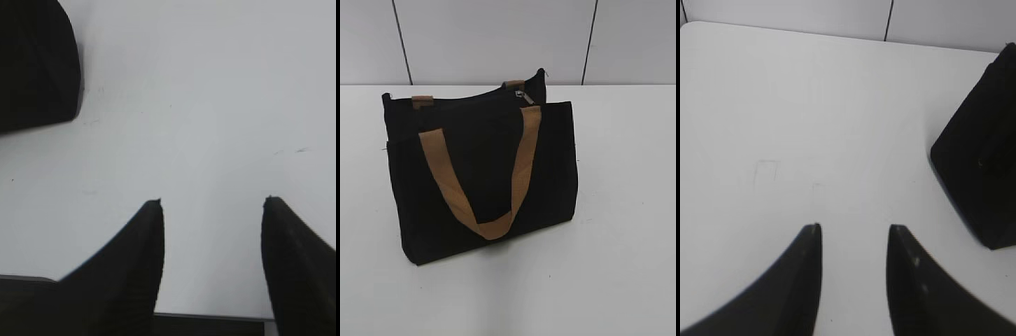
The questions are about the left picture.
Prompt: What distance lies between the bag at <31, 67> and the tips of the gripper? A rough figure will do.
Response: The fingertips are 0.31 m from the bag at <31, 67>.

